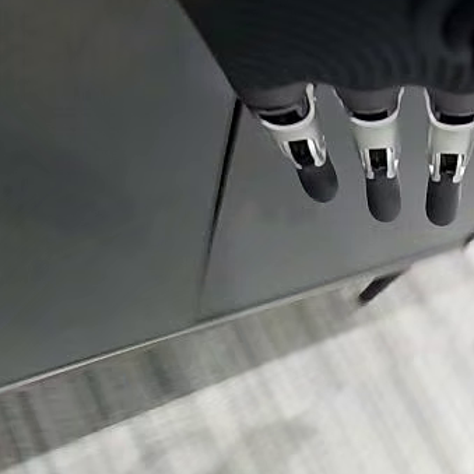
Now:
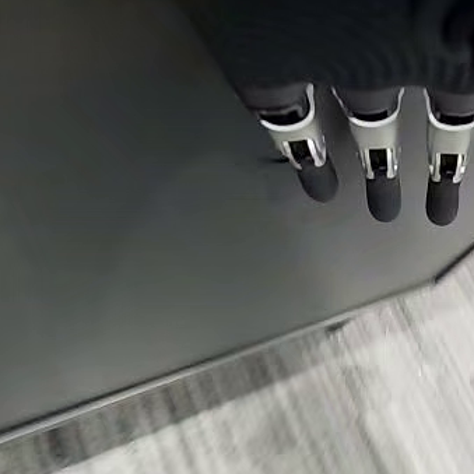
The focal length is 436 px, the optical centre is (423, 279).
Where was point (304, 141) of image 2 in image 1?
on the gripper
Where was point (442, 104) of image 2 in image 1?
on the gripper
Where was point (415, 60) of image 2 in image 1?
on the gripper
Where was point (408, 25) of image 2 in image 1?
on the gripper
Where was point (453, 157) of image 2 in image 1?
on the gripper
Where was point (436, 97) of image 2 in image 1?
on the gripper
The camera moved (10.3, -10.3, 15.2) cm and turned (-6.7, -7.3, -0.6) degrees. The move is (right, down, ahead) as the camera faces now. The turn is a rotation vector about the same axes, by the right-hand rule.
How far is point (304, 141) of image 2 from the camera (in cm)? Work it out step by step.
In image 1: it moves with the camera, so can't triangulate
Estimated depth ≈ 14.0 cm
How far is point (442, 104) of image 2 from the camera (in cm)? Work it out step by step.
In image 1: it moves with the camera, so can't triangulate
Estimated depth ≈ 13.5 cm
